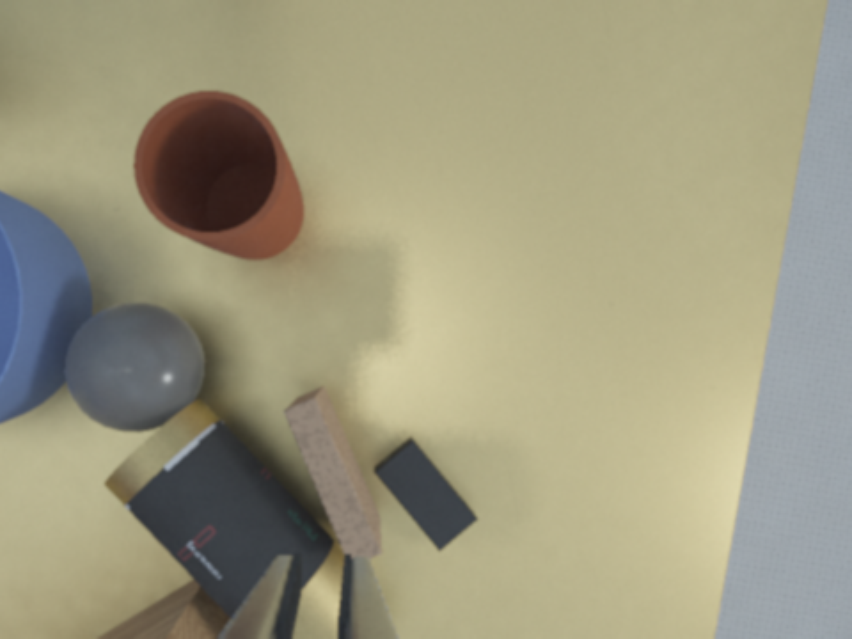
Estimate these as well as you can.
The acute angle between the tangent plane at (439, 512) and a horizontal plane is 0 degrees.
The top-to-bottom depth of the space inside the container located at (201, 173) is 9.5 centimetres.
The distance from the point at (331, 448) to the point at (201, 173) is 15.8 centimetres.
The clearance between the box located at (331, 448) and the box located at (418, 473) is 0.8 centimetres.
